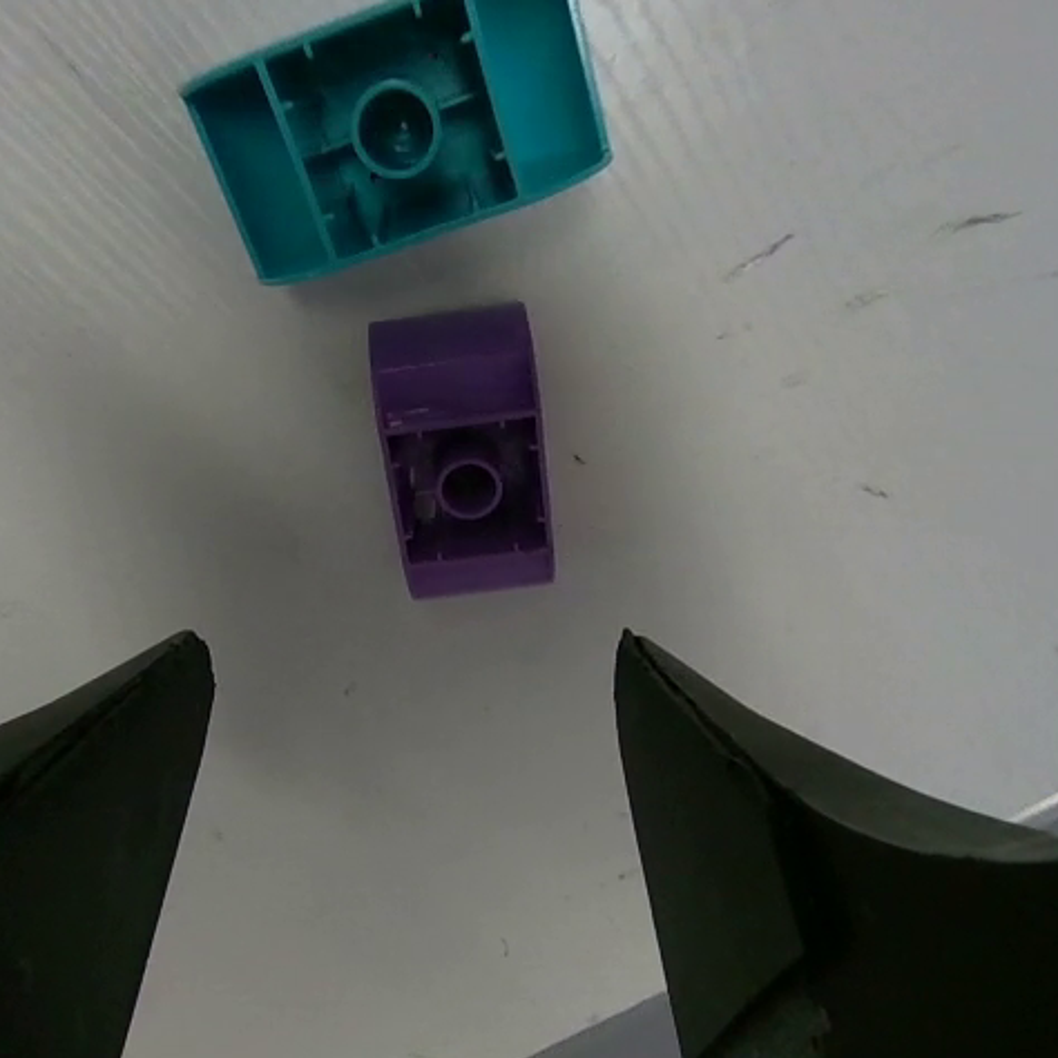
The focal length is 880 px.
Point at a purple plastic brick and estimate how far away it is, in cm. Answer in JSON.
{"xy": [454, 373], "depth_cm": 16.5}
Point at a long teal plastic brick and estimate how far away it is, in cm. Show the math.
Location: (389, 128)
Opposite edges: (221, 186), (587, 58)
Apparent span = sqrt((587 - 221)^2 + (186 - 58)^2) = 388 px
Real span ≈ 6.2 cm
Distance = focal length * real span / apparent span = 880 * 6.2 / 388 = 14.1 cm
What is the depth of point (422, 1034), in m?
0.30
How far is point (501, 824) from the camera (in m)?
0.25
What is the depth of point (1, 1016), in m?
0.08
